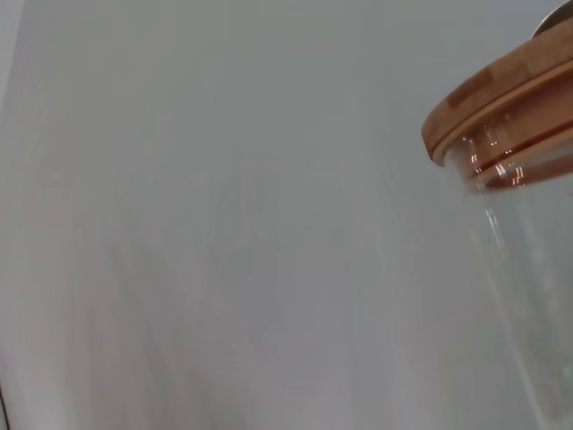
Need depth of point 1,262 from the camera.
122.7 cm
point 323,263 vs point 425,391, which is further away
point 323,263
depth from camera for point 433,150
22.7 cm
Range to point 113,149?
81.4 cm
What's farther from the viewpoint: point 235,99 or point 136,307?
point 136,307
Between point 323,263 and point 136,307, how far is it?
39.6 cm
